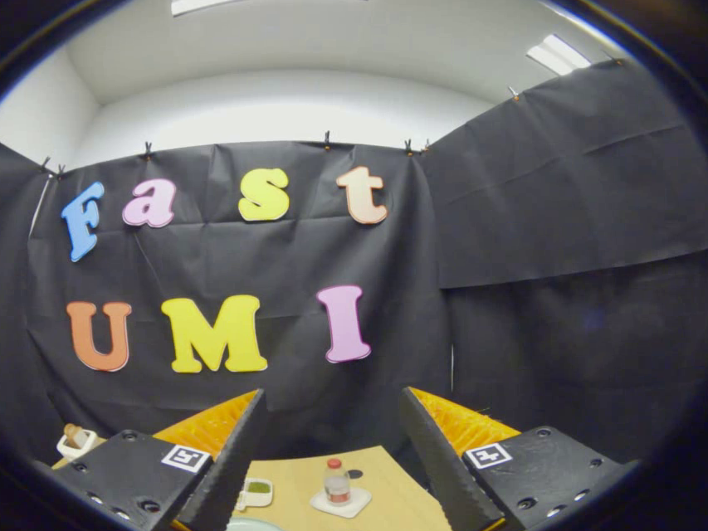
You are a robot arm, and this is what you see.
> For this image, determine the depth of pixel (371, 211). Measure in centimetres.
Somewhere near 109.1 centimetres.
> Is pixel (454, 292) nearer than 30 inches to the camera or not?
no
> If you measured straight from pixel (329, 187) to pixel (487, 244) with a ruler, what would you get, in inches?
It's about 26.5 inches.
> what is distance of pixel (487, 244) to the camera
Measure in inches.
It's 33.5 inches away.
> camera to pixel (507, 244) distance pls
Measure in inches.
It's about 30.5 inches away.
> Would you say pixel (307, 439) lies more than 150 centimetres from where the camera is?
no
